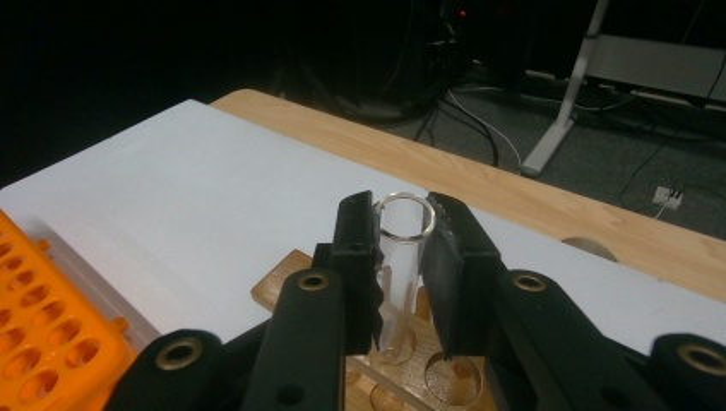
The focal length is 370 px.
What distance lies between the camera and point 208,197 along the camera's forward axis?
38.4cm

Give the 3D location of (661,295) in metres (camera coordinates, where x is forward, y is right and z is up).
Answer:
(0.273, 0.221, -0.067)

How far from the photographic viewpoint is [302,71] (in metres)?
1.551

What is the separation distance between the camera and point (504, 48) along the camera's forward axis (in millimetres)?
1621

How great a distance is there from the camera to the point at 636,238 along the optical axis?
0.339 metres

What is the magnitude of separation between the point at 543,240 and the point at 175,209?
34.9 cm

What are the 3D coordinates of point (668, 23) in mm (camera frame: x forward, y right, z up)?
(1397, 1156, 687)

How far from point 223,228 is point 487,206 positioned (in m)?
0.261

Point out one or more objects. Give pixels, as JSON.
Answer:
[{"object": "clear glass test tube", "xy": [403, 257]}]

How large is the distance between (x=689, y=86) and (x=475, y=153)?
73.2cm

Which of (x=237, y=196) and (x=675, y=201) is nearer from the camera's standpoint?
(x=237, y=196)

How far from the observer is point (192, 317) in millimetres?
279

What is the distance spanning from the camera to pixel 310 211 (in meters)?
0.360

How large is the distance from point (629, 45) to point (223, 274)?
5.132 feet

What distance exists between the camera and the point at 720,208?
1.213 meters

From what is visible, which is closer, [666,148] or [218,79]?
[218,79]

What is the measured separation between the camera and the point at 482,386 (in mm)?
146

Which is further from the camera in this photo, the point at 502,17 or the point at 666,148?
the point at 502,17
